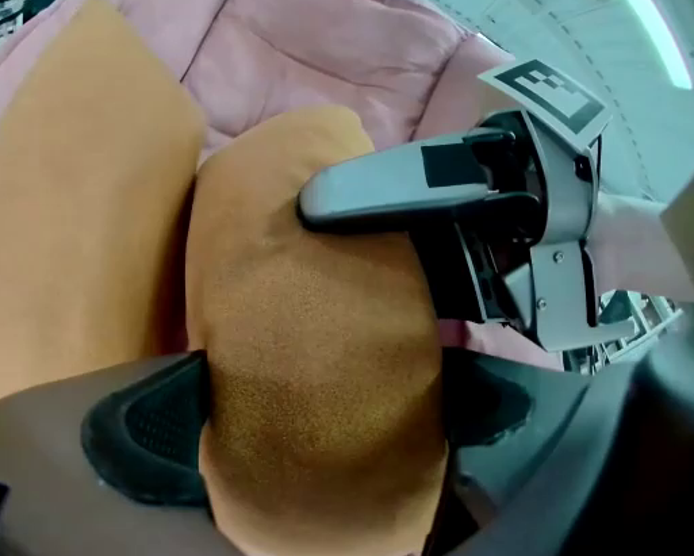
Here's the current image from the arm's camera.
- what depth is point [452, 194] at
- 0.088 m
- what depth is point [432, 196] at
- 0.089 m
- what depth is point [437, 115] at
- 0.239 m
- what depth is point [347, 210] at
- 0.094 m
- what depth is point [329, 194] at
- 0.094 m
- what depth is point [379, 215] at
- 0.095 m
